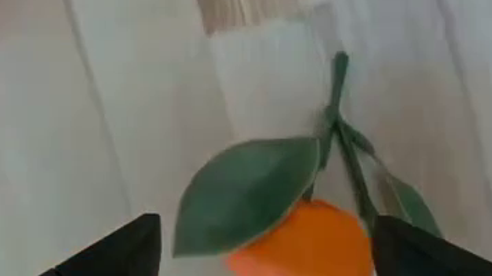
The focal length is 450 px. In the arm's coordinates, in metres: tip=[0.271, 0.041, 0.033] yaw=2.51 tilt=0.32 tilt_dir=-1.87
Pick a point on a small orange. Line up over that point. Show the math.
Small orange: at (305, 264)
Spot straight below the gripper: (271, 215)
Gap right in the picture ≈ 0.010 m
Gap up in the picture ≈ -0.015 m
Picture right, in the arm's axes = (cos(yaw), sin(yaw)) = (cos(2.51), sin(2.51)) = (-0.807, 0.590)
Picture up, in the arm's axes = (-sin(yaw), cos(yaw)) = (-0.590, -0.807)
Move = gap right × picture right + gap up × picture up = 0.010 × (-0.807, 0.590) + (-0.015) × (-0.590, -0.807) = (0.001, 0.018) m
Target = tip + move = (0.271, 0.041) + (0.001, 0.018) = (0.272, 0.059) m
Distance to move = √(0.001² + 0.018²) = 0.018 m
Lined up before the move (within 0.02 m)? 0.018 < 0.02, so yes
